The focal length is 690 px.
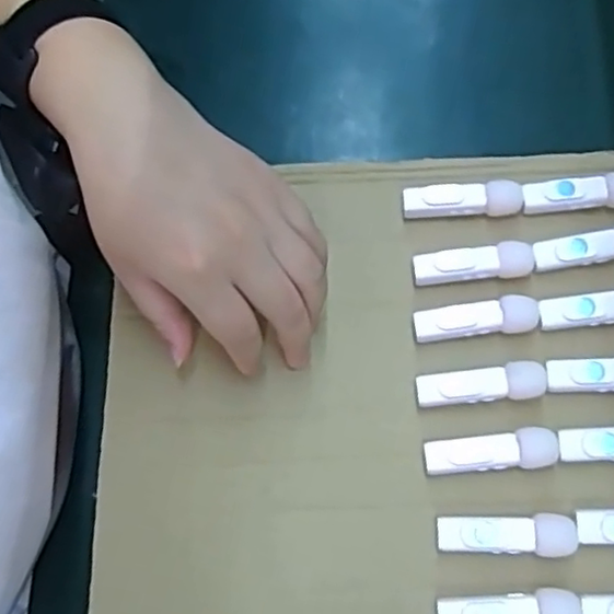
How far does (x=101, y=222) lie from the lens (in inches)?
12.67

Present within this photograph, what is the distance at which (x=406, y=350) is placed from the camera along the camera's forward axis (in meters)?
0.372

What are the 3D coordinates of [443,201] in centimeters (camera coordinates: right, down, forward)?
(7.6, -5.8, 38.1)

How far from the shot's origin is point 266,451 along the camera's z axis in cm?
36.0

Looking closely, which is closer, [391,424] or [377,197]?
[391,424]

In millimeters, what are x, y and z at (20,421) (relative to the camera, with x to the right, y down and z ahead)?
(-124, 50, 305)

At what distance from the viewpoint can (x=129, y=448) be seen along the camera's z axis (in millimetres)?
363

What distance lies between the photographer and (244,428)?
365 mm

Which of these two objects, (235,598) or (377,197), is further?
(377,197)

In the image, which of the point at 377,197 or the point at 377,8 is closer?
the point at 377,197

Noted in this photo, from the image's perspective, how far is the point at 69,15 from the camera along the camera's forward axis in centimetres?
33.3

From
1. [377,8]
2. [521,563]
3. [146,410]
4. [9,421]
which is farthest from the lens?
[377,8]

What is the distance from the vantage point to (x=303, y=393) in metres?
0.370

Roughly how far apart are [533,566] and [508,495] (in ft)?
0.113

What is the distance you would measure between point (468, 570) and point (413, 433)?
70mm

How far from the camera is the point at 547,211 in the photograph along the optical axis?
38.2cm

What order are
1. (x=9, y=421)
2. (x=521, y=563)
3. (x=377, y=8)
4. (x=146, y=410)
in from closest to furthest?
(x=9, y=421) < (x=521, y=563) < (x=146, y=410) < (x=377, y=8)

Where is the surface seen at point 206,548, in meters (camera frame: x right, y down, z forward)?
(-0.050, 0.120, 0.345)

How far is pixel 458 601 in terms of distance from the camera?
1.049 ft

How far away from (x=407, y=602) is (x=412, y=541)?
0.028m

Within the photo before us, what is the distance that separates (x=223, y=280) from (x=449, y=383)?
0.127 metres

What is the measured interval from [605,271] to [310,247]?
6.54 inches

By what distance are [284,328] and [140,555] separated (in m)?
0.133
